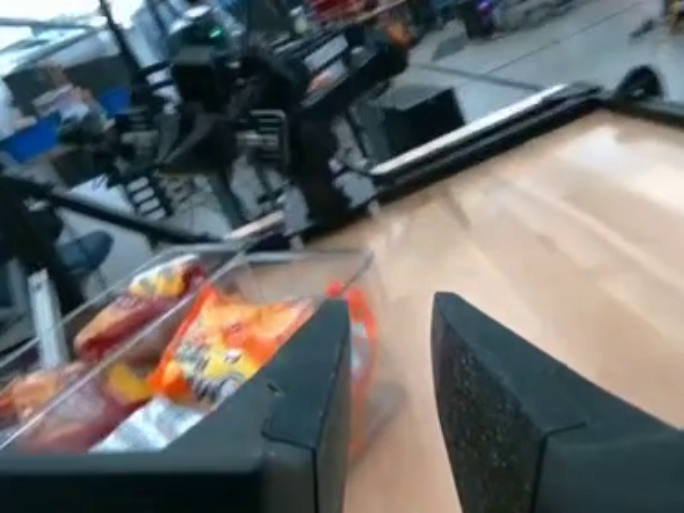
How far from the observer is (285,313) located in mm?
373

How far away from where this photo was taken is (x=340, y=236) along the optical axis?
2.310ft

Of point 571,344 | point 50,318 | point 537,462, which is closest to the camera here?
point 537,462

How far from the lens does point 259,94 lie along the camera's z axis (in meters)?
0.662

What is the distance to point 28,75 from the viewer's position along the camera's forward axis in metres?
3.750

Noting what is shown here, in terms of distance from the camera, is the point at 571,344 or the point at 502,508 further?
the point at 571,344

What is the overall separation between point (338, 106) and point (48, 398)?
475 mm

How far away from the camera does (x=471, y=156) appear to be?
73.5 cm

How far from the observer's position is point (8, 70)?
3704mm

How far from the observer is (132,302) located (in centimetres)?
48.1

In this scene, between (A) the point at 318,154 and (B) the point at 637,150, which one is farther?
(A) the point at 318,154

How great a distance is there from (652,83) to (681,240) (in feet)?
1.130

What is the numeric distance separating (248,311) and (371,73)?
0.513m

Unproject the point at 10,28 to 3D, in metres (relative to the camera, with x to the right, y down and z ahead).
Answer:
(-2.145, -1.472, 3.696)

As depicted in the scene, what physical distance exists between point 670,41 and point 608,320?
12.404ft

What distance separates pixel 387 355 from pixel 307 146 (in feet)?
1.128

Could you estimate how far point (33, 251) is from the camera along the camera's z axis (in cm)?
72.2

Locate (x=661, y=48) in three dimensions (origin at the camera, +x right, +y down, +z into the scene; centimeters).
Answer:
(185.2, -120.7, 337.4)

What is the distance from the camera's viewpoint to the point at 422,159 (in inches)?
30.82

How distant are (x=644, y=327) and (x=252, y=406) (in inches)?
13.73

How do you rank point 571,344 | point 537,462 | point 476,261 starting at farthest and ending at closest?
point 476,261 > point 571,344 > point 537,462

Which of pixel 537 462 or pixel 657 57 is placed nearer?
pixel 537 462

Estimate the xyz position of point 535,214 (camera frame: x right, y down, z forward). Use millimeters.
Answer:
(178, -39, 545)
